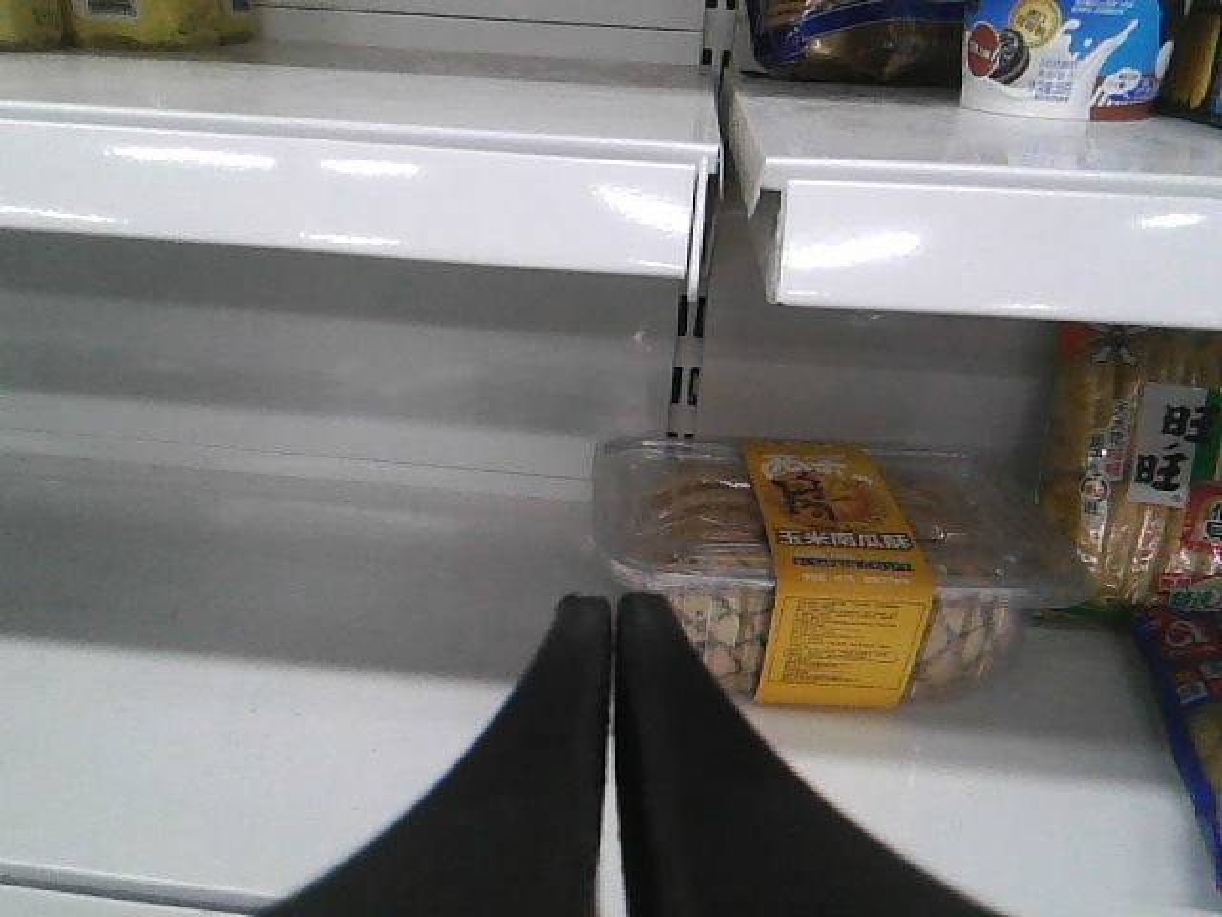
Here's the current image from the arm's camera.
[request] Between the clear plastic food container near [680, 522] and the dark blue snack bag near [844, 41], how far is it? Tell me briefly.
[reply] About 24.4cm.
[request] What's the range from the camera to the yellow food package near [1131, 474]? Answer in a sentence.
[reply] The depth is 54.6cm.
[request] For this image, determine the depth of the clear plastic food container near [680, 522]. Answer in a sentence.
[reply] It's about 48.7cm away.
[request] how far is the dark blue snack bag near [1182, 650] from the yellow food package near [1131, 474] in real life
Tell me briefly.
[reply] approx 10.1cm
